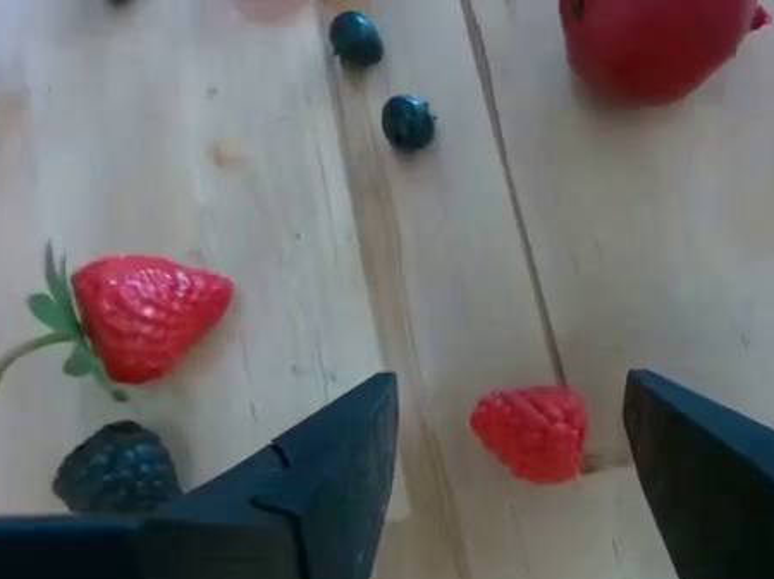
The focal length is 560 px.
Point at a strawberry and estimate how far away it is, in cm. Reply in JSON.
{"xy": [141, 316], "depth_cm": 12.7}
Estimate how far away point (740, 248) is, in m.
0.15
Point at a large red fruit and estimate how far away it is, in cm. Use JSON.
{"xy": [656, 40], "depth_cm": 13.2}
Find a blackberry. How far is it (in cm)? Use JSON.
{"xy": [119, 471], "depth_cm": 13.1}
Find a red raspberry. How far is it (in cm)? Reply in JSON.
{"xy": [530, 428], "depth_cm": 12.7}
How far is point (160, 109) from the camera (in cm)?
16.2
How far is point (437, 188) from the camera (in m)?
0.16
